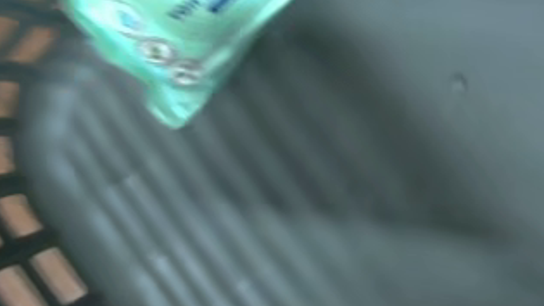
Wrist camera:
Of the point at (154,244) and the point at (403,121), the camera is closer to the point at (403,121).
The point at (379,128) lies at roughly 22.5 cm from the camera.
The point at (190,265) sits 25.6 cm from the camera.
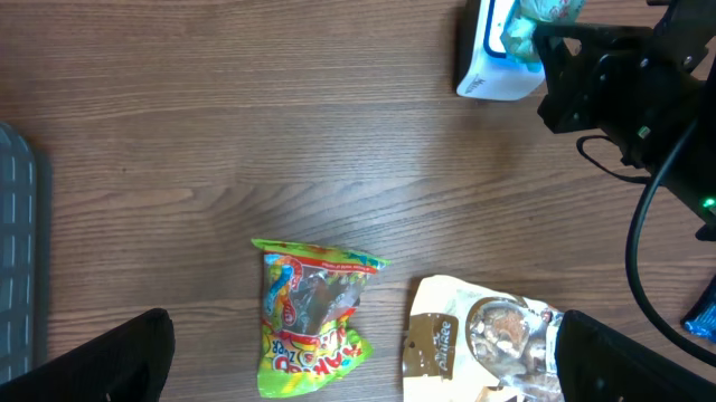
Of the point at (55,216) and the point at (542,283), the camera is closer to the point at (55,216).
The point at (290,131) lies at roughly 41.5 cm from the camera.
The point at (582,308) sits 44.6 cm from the camera.
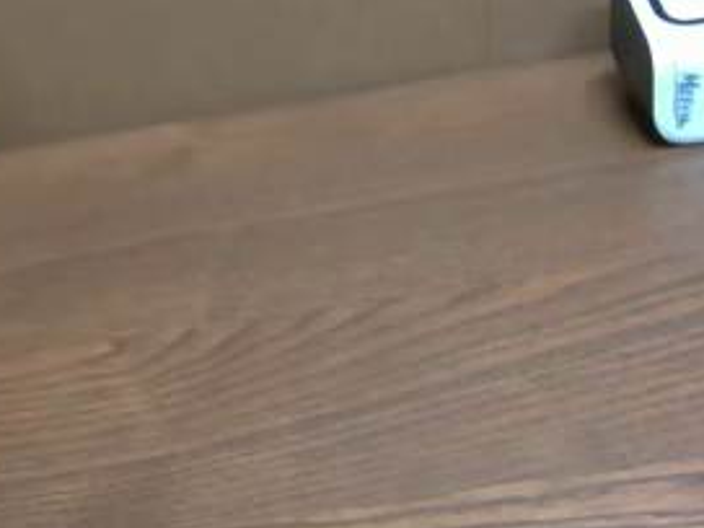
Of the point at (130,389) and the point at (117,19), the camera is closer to the point at (130,389).
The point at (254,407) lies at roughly 35.6 cm from the camera.
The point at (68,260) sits 47.2 cm from the camera.
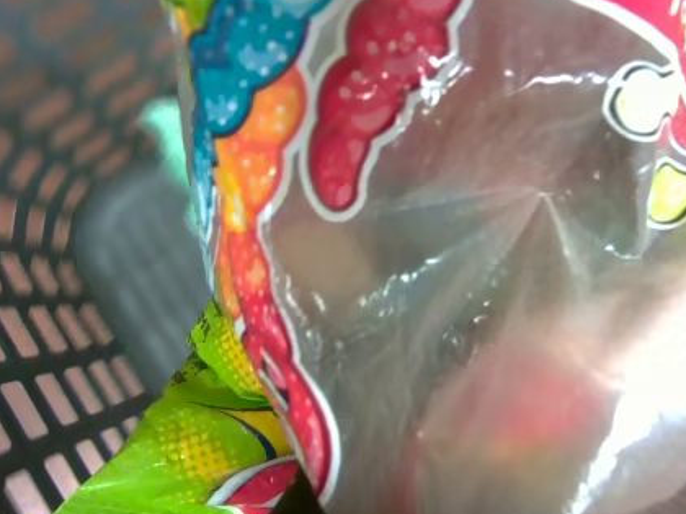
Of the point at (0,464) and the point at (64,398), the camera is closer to the point at (0,464).
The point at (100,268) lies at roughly 35.3 cm from the camera.
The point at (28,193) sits 29.7 cm from the camera.
